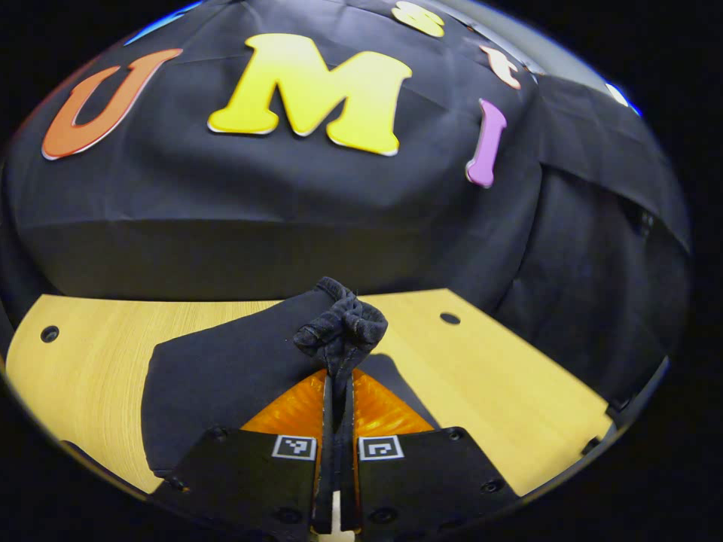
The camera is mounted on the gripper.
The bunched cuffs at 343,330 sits 5.1 inches from the camera.
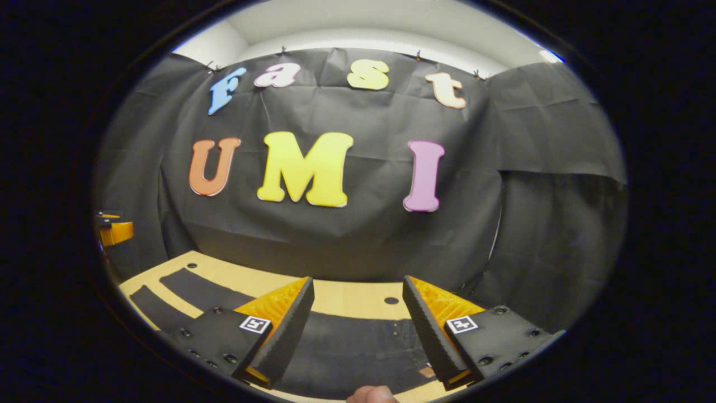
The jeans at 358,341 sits 13.2 inches from the camera.
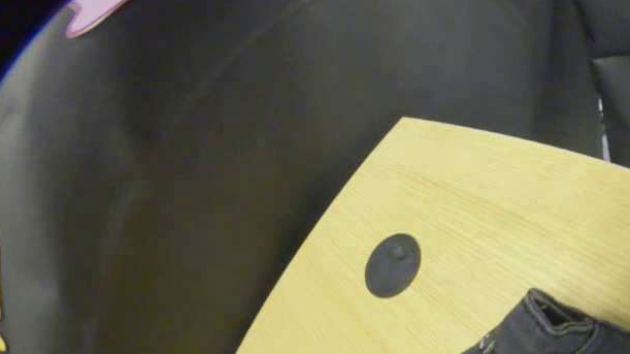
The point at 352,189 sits 14.8 inches from the camera.
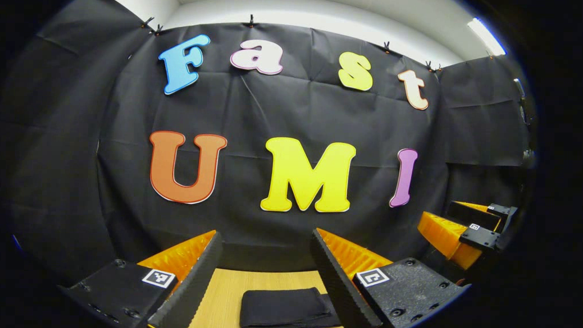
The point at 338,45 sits 25.5 inches from the camera.
